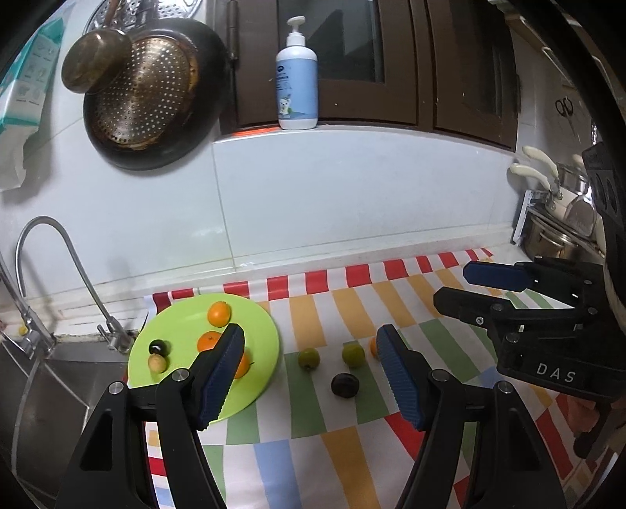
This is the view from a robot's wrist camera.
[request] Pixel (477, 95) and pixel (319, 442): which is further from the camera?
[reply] pixel (477, 95)
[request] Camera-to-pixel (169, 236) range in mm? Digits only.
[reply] 327
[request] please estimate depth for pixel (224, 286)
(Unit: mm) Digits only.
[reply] 372
